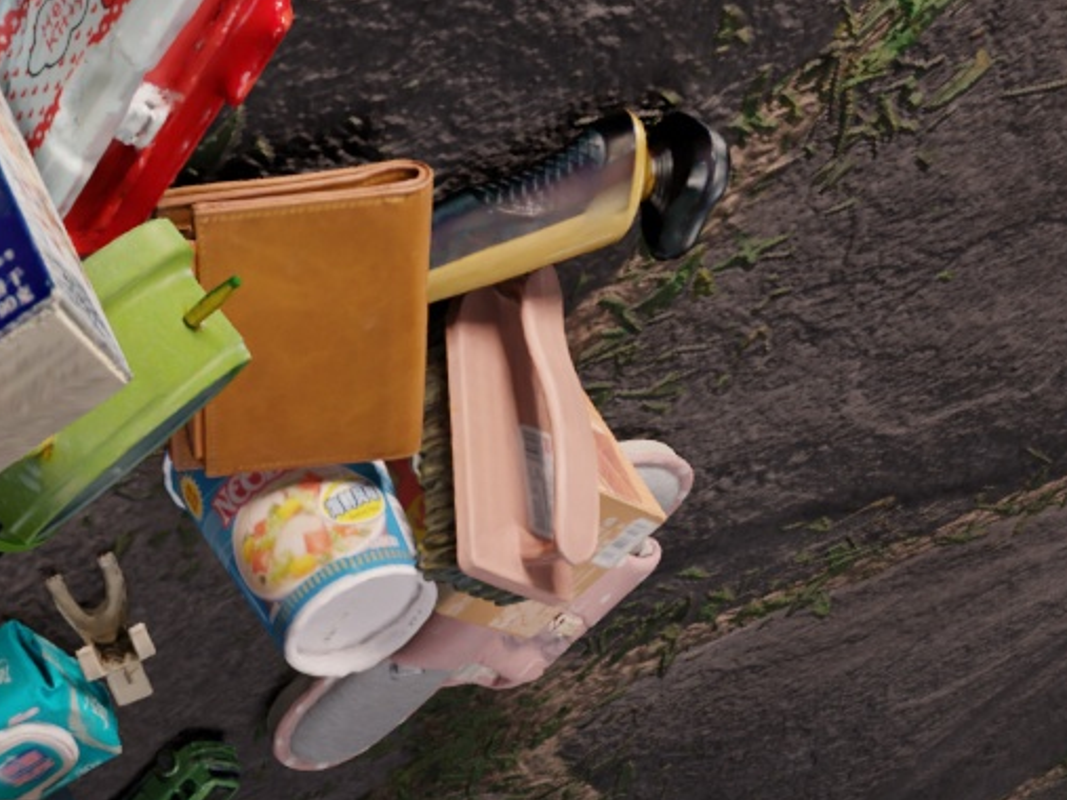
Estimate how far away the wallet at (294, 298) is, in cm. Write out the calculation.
Edges: (300, 173), (298, 469)
Real span across the line of sight: about 11.5 cm
Span in the image = sqrt((300 - 298)^2 + (469 - 173)^2) = 296 px
Focal length: about 1930 px
Depth = focal length * real span / span in the image = 1930 * 11.5 / 296 = 75.0 cm
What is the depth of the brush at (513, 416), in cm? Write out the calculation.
Edges: (530, 273), (550, 603)
Real span across the line of sight: about 13.8 cm
Span in the image = sqrt((550 - 530)^2 + (603 - 273)^2) = 331 px
Depth = focal length * real span / span in the image = 1930 * 13.8 / 331 = 80.5 cm
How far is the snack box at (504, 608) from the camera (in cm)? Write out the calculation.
Edges: (412, 534), (693, 475)
Real span across the line of sight: about 13.2 cm
Span in the image = sqrt((693 - 412)^2 + (534 - 475)^2) = 287 px
Depth = focal length * real span / span in the image = 1930 * 13.2 / 287 = 88.8 cm
